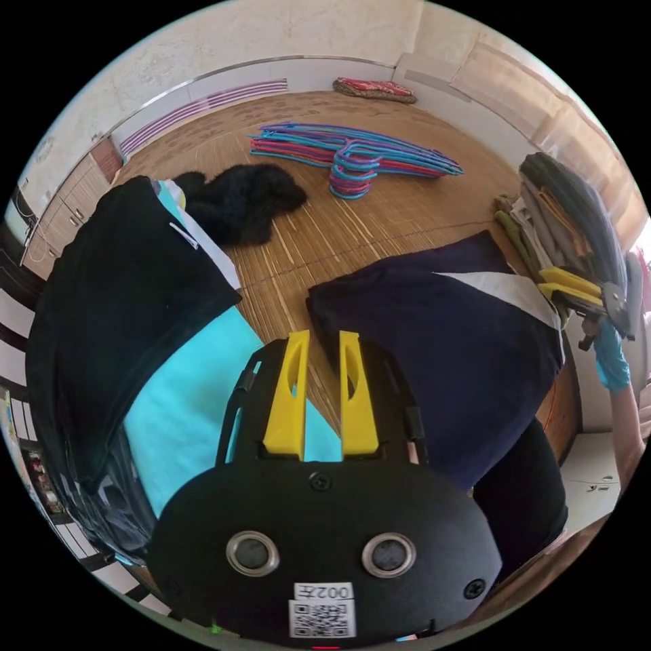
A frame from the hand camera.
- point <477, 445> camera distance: 7 in.
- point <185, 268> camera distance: 6 in.
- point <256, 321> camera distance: 8 in.
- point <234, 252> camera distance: 9 in.
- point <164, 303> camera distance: 5 in.
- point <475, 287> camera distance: 9 in.
